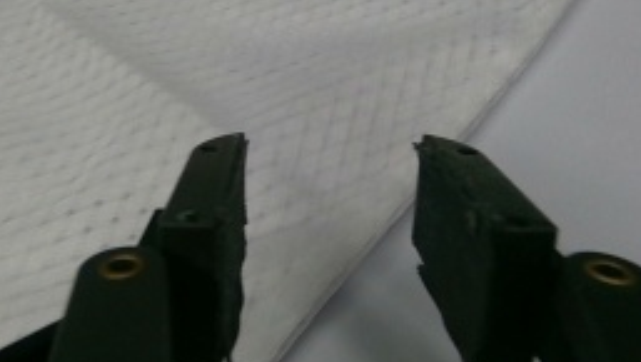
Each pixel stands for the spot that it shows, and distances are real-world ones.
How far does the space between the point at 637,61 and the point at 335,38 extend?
3.72 inches

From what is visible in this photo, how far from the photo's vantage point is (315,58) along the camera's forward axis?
0.176m

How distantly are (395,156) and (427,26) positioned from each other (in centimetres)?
5.3

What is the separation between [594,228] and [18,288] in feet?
0.487

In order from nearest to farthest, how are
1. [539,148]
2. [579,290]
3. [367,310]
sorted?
1. [579,290]
2. [367,310]
3. [539,148]

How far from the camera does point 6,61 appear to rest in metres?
0.180

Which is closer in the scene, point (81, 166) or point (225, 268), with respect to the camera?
point (225, 268)

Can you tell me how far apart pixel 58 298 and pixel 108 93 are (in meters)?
0.067

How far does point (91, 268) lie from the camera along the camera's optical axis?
0.068m

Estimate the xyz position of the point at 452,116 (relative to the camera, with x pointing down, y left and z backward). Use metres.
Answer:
(-0.020, -0.039, -0.164)

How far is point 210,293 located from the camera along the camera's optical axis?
0.241 ft

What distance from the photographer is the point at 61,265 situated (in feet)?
0.451

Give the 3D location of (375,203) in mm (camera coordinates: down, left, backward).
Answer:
(6, -15, -150)

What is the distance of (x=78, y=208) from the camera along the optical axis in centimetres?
14.8

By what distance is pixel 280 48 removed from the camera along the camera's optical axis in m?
0.178

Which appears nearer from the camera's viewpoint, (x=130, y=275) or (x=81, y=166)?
(x=130, y=275)

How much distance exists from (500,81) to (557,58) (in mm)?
22

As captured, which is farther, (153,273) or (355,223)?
(355,223)

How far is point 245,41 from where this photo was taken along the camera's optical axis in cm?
18.0

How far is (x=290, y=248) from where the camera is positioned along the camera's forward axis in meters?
0.143

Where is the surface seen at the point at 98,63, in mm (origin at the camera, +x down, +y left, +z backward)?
(-39, 75, -174)

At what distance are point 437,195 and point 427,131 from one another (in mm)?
76

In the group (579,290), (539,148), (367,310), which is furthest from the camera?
(539,148)
